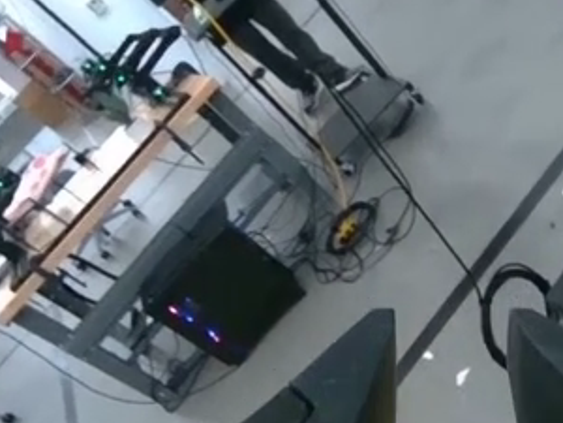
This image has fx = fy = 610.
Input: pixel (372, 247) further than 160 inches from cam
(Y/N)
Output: N
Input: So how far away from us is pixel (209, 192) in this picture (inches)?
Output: Estimated at 106.3 inches.
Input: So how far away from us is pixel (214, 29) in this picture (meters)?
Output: Its depth is about 2.609 meters.
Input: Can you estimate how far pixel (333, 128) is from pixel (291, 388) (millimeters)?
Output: I get 3076 millimeters.
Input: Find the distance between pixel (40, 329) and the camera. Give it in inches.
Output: The camera is 103.4 inches from pixel (40, 329).
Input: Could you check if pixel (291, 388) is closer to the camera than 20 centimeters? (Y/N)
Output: Y
